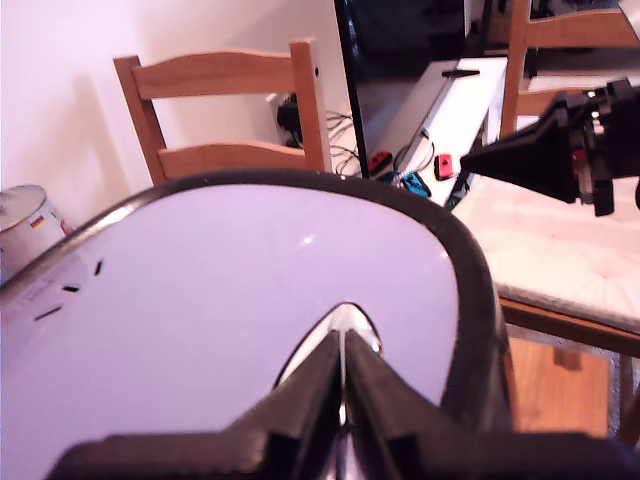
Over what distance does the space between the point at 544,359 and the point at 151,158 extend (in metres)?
0.574

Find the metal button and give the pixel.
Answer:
(344, 322)

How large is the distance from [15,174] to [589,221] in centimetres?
86.4

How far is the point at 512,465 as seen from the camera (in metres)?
0.052

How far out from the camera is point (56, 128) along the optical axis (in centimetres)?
61.8

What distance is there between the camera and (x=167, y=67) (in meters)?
0.609

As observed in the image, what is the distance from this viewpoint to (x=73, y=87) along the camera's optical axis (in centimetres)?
63.1

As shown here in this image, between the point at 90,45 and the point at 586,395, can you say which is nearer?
the point at 586,395

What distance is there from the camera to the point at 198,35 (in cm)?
81.9

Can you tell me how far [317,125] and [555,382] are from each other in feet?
1.221

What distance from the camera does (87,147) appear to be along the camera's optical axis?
2.173 feet

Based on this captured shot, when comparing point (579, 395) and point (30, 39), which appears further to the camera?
point (30, 39)

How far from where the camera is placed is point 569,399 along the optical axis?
12.46 inches

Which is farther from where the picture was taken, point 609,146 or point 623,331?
point 623,331

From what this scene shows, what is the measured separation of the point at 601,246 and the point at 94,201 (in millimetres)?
786

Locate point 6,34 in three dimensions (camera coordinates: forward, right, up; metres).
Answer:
(0.545, -0.384, 0.246)

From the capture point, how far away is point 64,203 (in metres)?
0.644

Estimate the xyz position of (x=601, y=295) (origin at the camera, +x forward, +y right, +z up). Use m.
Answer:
(0.643, 0.392, -0.082)
